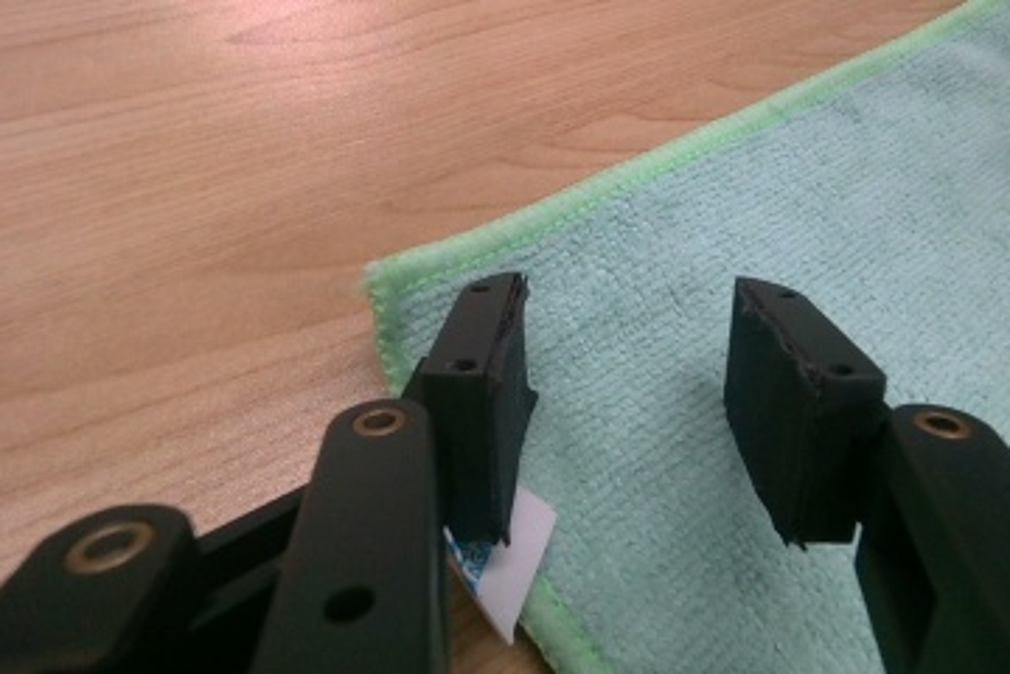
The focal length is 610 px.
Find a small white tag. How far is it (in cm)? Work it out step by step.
Position in the image: (506, 560)
Opposite edges: (469, 593), (545, 545)
Apparent size = sqrt((545 - 469)^2 + (593 - 545)^2) = 90 px
True size ≈ 1.2 cm
Distance from the camera = focal length * true size / apparent size = 610 * 1.2 / 90 = 8.1 cm
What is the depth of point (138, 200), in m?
0.111
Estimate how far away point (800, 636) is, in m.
0.090
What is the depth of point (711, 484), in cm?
9.8
